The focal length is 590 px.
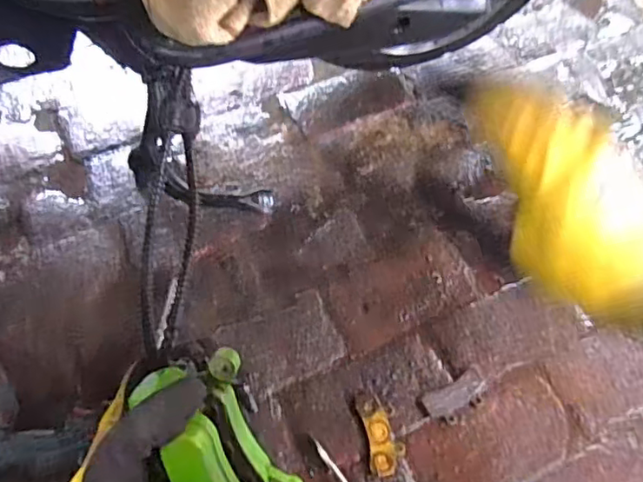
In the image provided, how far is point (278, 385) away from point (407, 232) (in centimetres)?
26.4

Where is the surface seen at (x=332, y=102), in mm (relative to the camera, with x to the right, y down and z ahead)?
(15, -215, 884)

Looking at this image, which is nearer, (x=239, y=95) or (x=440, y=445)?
(x=440, y=445)

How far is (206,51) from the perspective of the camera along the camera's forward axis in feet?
1.22

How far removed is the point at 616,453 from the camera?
70.7 centimetres

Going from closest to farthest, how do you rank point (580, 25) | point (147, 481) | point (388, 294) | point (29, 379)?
point (147, 481) → point (29, 379) → point (388, 294) → point (580, 25)

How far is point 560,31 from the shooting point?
1.00 meters

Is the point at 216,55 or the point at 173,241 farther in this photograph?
the point at 173,241

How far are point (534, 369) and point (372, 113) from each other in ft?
1.36

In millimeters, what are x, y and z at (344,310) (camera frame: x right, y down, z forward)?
(26, 82, 753)

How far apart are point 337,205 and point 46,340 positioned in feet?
1.31

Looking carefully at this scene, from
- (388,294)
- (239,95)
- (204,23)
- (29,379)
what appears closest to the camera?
(204,23)

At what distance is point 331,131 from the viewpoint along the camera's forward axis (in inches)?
34.06

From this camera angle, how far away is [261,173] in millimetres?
822

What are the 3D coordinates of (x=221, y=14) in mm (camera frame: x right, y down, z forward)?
(-63, -141, 349)

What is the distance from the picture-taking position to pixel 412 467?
26.79 inches

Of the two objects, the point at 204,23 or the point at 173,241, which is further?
the point at 173,241

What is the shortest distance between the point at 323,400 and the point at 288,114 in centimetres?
41.3

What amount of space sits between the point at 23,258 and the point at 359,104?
1.690 ft

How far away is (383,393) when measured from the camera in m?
0.71

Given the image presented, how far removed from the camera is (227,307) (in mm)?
736

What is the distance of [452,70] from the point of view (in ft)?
3.01

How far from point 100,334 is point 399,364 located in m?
0.36
